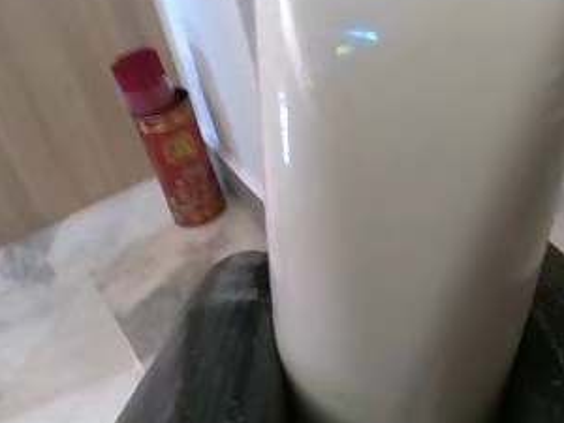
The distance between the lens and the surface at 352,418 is 6.2 cm.
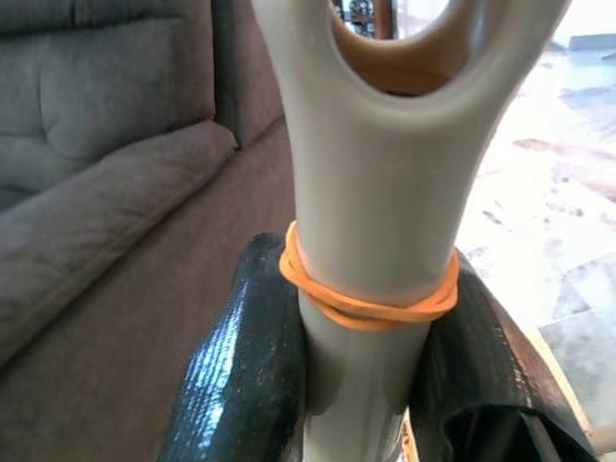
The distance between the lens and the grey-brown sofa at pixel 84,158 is 82.8 cm.
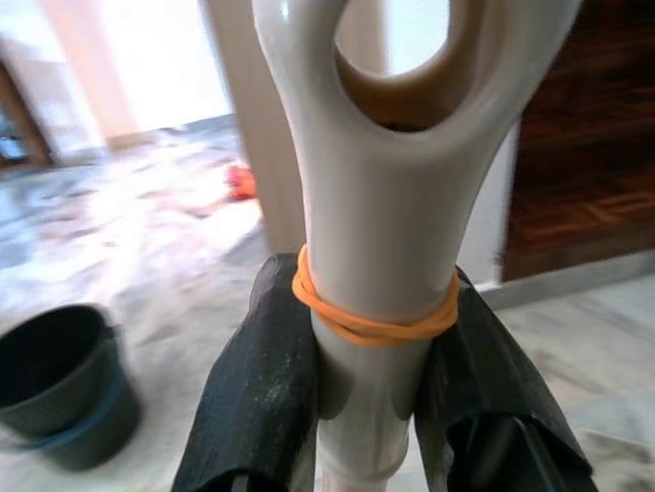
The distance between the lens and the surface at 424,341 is 6.3 cm.
